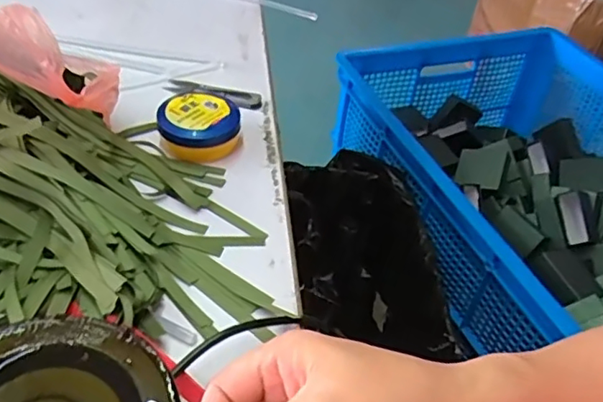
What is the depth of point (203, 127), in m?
0.50
